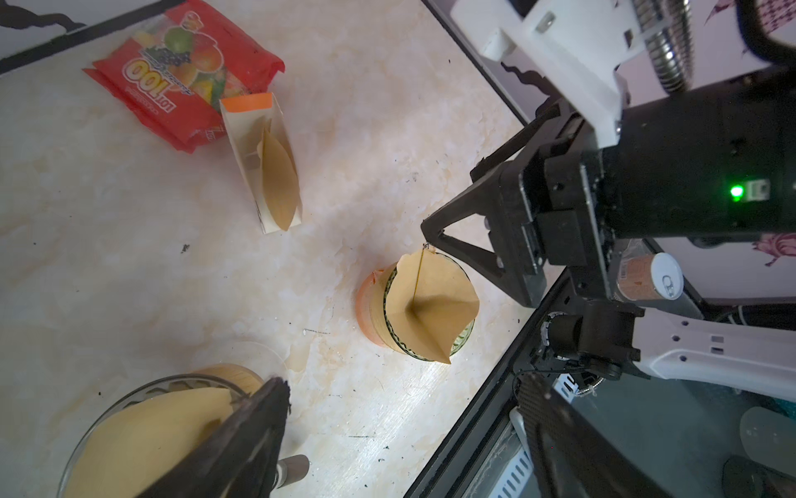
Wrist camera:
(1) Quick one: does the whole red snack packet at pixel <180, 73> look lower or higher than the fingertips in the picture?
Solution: higher
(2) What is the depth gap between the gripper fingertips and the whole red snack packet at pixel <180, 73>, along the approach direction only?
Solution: approx. 33.5 centimetres
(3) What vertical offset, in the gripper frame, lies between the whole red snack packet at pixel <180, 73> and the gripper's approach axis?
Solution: 10.3 centimetres up
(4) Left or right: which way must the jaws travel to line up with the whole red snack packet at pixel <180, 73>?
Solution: left
